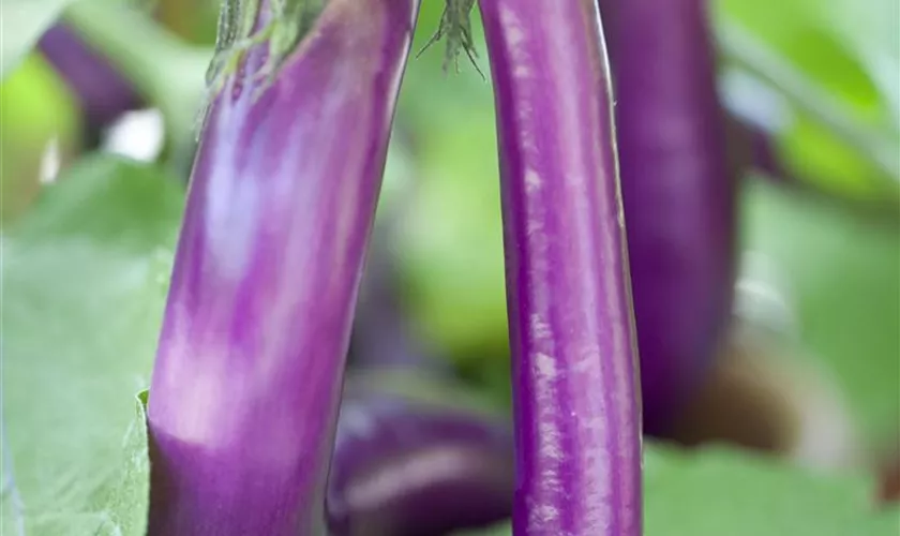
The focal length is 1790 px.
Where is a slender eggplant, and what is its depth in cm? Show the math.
Pixel: (88, 77)
Edges: (48, 30), (119, 115)
Size in the image = sqrt((119 - 48)^2 + (115 - 30)^2) = 111 px
True size: about 6.5 cm
Depth = focal length * true size / size in the image = 1790 * 6.5 / 111 = 104.8 cm
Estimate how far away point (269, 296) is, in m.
0.617
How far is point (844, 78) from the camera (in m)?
1.174
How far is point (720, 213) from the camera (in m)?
0.905
